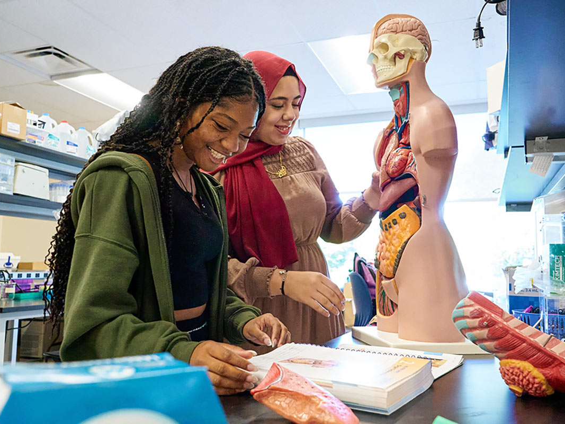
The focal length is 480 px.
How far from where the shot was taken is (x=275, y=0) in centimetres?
335

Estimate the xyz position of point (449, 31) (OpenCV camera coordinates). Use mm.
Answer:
(1303, -1404, 3713)

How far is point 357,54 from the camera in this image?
426 centimetres

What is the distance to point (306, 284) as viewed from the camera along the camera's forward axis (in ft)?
4.02

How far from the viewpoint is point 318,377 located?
0.76 meters

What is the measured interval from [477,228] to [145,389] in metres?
5.37

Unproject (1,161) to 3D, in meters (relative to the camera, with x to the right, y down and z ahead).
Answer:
(-1.92, -0.34, 3.33)

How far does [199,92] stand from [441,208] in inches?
28.9

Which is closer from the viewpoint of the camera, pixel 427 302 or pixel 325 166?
pixel 427 302

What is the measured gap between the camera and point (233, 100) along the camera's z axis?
103 cm

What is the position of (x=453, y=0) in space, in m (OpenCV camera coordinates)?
(1.17, -1.45, 3.27)

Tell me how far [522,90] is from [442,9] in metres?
2.70

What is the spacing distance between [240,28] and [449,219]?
3083mm

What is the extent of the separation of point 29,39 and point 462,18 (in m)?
3.37

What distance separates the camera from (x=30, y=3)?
3379mm

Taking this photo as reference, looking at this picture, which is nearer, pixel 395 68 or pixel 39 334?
pixel 395 68

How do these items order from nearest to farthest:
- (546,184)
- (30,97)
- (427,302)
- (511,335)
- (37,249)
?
1. (511,335)
2. (427,302)
3. (546,184)
4. (30,97)
5. (37,249)

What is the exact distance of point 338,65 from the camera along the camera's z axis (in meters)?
4.44

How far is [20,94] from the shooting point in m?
5.05

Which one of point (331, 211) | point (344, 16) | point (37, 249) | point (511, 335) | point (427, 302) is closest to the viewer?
point (511, 335)

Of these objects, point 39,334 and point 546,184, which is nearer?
point 546,184

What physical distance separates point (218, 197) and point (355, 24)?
2.91m

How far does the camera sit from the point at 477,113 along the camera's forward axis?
5.31 meters
